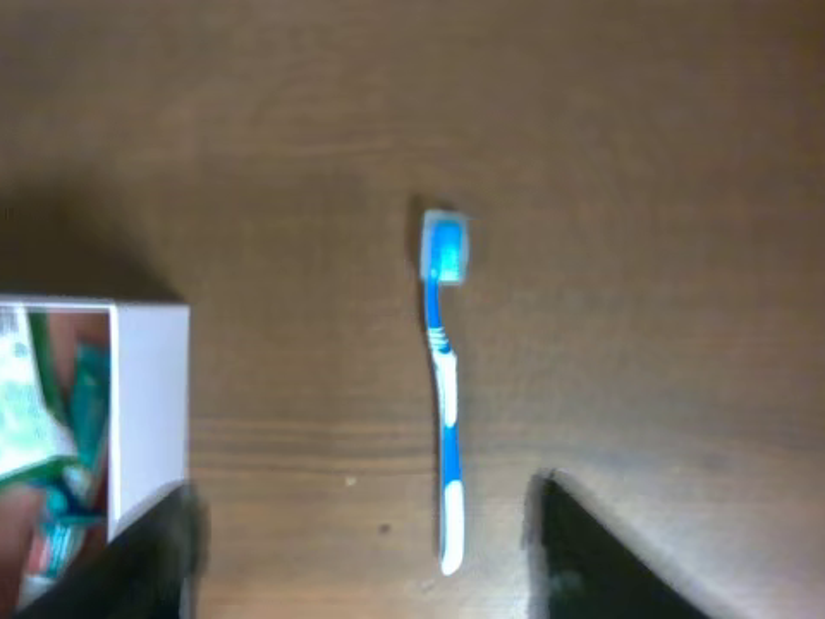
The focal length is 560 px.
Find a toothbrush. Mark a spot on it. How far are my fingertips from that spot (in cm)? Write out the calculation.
Where the fingertips would meet: at (342, 512), depth ≈ 9.5 cm
Toothbrush: at (442, 224), depth ≈ 29.6 cm
Ahead = object depth - fingertip depth = 29.6 - 9.5 = 20.1 cm
Right of the fingertips ≈ 5.3 cm
Down from the fingertips ≈ -7.9 cm
Distance = √(ahead² + right² + down²) = √(20.1² + 5.3² + (-7.9)²) = 22.2 cm
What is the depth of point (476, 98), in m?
0.302
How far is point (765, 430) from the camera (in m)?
0.296
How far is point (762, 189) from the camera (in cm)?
29.6
